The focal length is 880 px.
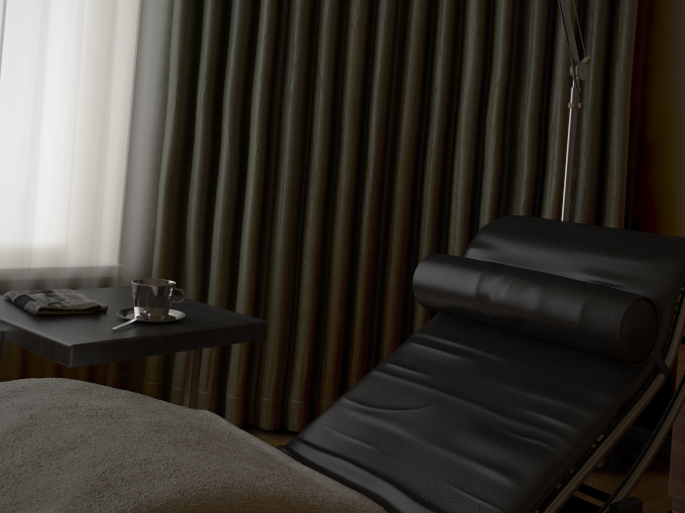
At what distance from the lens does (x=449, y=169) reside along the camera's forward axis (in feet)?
9.51

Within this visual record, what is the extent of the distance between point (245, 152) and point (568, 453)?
166cm

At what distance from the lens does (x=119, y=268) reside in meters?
2.92

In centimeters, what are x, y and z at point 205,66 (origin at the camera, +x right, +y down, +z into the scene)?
(-45, -61, 281)

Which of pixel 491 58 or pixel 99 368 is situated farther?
pixel 99 368

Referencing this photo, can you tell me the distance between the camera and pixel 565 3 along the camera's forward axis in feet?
7.10

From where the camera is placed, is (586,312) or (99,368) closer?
(586,312)

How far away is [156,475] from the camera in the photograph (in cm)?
113

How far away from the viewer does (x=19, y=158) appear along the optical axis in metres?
2.70

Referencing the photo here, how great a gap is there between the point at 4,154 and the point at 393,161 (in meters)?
1.21

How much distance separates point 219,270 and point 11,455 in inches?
65.8

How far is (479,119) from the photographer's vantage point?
9.34ft

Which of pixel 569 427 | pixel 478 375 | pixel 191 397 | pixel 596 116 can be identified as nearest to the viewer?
pixel 569 427

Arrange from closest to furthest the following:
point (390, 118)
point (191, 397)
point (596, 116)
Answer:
1. point (191, 397)
2. point (596, 116)
3. point (390, 118)

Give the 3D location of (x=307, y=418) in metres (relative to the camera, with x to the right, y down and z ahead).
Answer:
(-0.11, 0.51, 2.91)

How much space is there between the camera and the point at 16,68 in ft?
8.69

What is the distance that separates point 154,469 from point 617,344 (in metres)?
0.88

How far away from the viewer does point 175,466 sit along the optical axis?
1.16 meters

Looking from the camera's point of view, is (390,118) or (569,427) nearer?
(569,427)

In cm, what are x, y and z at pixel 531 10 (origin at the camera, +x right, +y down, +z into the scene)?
(60, -78, 271)

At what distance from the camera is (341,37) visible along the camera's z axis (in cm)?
283

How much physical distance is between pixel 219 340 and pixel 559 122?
1.34 m

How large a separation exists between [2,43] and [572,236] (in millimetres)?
1749
